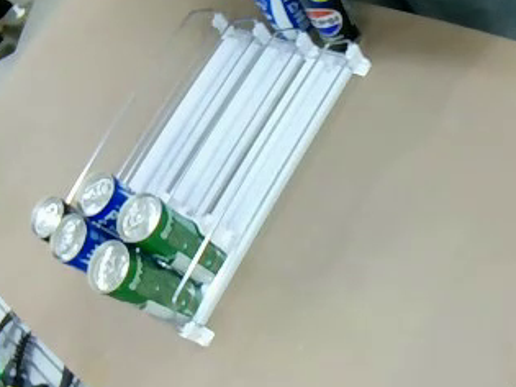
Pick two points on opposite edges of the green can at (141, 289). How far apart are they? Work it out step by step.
Actual size: about 4.5 cm
Opposite edges: (134, 304), (154, 262)
Size in pixels = sqrt((154 - 134)^2 + (304 - 262)^2) = 47 px
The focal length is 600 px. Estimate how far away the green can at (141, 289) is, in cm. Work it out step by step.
Depth = focal length * actual size / size in pixels = 600 * 4.5 / 47 = 57.4 cm
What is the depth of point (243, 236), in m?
0.659
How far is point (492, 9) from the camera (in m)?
0.802
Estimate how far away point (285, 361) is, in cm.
59.5
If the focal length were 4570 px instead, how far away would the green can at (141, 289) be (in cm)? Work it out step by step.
Depth = focal length * actual size / size in pixels = 4570 * 4.5 / 47 = 437.6 cm
